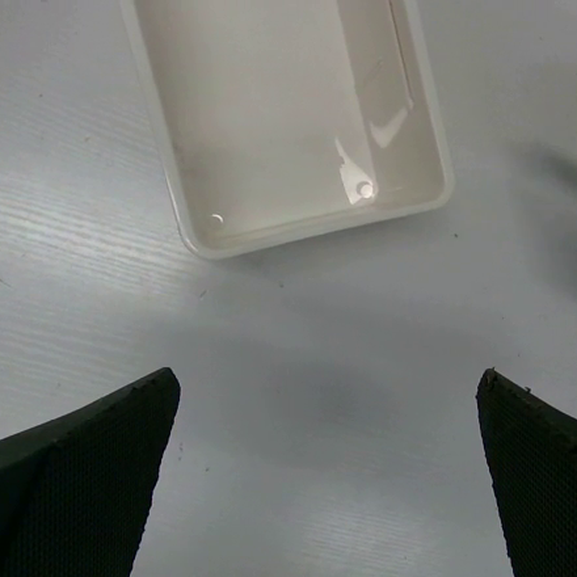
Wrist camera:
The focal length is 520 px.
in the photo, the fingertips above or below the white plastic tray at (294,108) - Below
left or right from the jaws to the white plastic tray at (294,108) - Left
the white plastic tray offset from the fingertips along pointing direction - 237 mm
